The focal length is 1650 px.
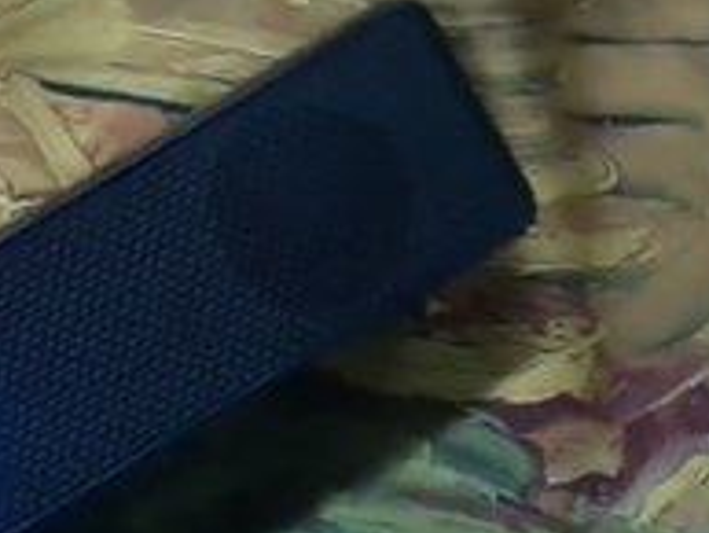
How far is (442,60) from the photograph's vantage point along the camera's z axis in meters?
0.36

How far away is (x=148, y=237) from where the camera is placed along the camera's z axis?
1.147 ft

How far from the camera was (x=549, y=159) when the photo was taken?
0.42m

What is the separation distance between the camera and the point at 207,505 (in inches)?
16.03

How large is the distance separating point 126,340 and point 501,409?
11.0 cm

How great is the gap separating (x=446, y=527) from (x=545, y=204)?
0.08 m

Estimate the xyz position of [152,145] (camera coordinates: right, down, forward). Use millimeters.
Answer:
(-42, -26, 350)

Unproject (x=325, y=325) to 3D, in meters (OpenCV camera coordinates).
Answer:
(-0.006, 0.013, 0.360)

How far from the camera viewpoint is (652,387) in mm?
431

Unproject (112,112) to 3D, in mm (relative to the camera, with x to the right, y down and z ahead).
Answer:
(-58, -38, 401)

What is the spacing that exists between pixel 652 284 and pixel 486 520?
0.233 feet

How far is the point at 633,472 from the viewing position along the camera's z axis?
1.412 ft

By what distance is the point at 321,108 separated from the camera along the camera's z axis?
357 mm

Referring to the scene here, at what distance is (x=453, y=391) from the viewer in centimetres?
42.1

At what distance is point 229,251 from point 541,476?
0.11m

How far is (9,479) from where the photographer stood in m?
0.35

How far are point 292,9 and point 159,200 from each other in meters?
0.08
